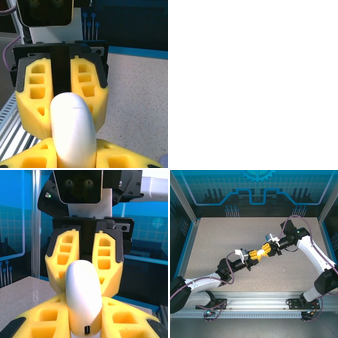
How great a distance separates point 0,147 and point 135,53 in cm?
61.7

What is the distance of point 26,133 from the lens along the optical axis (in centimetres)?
41.5

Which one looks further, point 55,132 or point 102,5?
point 102,5

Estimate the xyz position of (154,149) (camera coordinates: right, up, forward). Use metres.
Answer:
(0.172, -0.159, 0.387)

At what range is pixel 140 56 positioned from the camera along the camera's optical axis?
67.1 centimetres

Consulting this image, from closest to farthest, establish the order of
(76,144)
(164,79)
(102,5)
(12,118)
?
(76,144) → (12,118) → (164,79) → (102,5)

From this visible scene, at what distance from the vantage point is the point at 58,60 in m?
0.154

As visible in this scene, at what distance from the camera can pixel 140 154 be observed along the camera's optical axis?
14.88 inches

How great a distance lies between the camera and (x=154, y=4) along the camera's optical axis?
1.997ft

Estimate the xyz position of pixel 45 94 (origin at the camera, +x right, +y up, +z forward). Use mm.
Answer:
(-26, -7, 107)

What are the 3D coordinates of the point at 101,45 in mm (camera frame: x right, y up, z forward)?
(18, 39, 165)

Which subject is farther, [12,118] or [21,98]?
[12,118]

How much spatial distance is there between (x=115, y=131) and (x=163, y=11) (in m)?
0.494

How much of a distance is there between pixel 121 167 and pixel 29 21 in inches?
4.69

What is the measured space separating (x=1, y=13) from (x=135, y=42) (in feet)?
2.078

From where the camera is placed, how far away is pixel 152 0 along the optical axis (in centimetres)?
60.1

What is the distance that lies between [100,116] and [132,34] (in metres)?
0.672

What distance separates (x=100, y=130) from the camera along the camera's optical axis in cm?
42.4

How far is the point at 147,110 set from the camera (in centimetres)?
47.2

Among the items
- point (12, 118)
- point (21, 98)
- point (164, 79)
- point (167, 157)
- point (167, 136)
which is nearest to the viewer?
point (21, 98)

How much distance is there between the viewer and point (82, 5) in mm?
130

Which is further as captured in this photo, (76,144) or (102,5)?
(102,5)

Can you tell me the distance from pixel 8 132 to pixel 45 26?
381 mm
